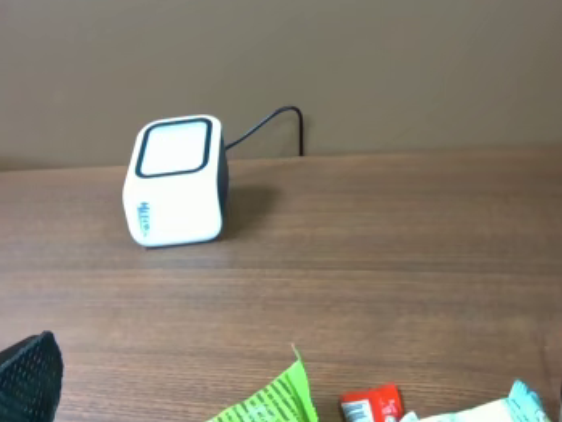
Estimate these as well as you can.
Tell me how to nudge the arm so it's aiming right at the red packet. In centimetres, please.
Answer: 3.4 cm to the right and 17.8 cm down to line up with the red packet.
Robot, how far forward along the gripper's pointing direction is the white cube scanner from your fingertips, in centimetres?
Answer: 36.3 cm along the approach axis.
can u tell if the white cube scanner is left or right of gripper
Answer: Looks like left.
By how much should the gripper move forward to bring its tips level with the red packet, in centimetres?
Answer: Close to 14.5 cm.
